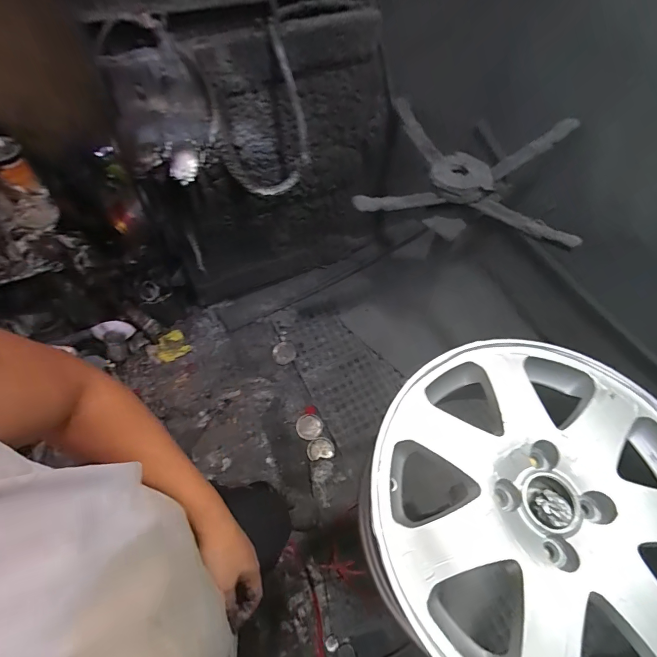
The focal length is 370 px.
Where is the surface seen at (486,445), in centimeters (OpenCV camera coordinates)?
(19.0, 14.1, 44.8)

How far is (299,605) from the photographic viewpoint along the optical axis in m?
1.171

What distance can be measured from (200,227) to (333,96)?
577mm

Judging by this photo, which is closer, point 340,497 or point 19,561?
point 19,561

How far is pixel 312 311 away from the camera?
171.1cm

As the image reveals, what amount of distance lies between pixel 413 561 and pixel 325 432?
1.066 meters

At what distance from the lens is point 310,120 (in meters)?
1.130

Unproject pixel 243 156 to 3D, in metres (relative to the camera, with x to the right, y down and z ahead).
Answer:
(-0.242, -0.490, 1.060)

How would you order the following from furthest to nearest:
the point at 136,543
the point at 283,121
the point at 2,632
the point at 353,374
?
the point at 353,374, the point at 283,121, the point at 136,543, the point at 2,632

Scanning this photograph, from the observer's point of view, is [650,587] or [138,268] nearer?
[650,587]

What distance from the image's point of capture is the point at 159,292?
144.7 cm

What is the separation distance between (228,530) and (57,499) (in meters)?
0.292

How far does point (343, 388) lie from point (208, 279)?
71.1 cm

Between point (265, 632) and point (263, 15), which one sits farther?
point (265, 632)

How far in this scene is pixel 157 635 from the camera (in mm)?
270

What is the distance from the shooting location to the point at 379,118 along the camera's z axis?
4.011 feet

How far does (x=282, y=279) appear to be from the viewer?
1.725 metres

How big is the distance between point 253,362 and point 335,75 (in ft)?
3.485

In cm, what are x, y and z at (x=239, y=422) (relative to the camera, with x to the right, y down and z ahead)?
(-34.8, 36.7, 145.7)

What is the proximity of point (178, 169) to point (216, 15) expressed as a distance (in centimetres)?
36.8

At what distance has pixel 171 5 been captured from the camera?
0.823 metres

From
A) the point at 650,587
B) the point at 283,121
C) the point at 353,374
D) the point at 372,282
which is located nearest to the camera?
the point at 650,587

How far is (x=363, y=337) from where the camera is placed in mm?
1726
